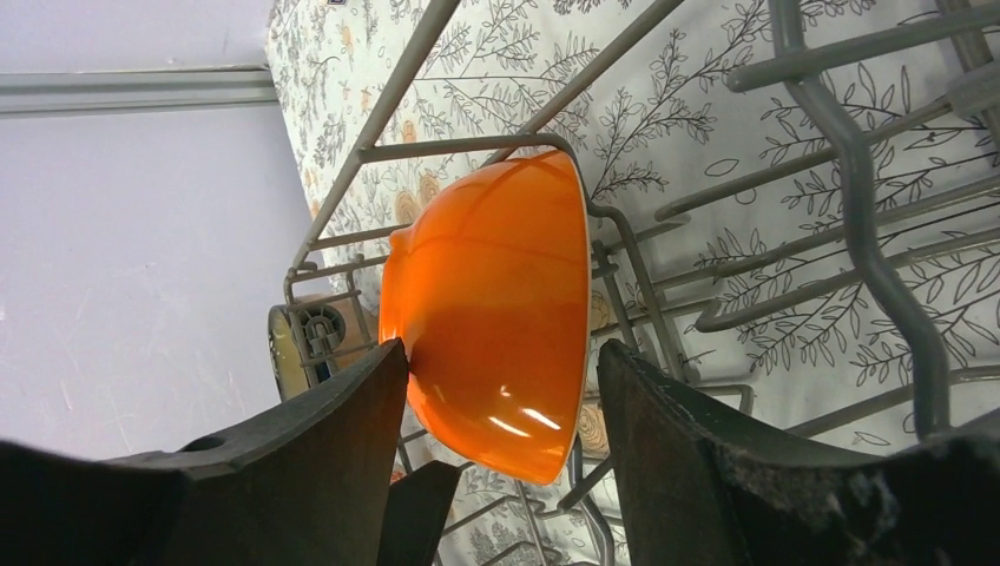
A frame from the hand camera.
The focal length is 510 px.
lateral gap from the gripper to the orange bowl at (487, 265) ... left: 4 millimeters
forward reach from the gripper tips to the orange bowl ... 8 millimeters
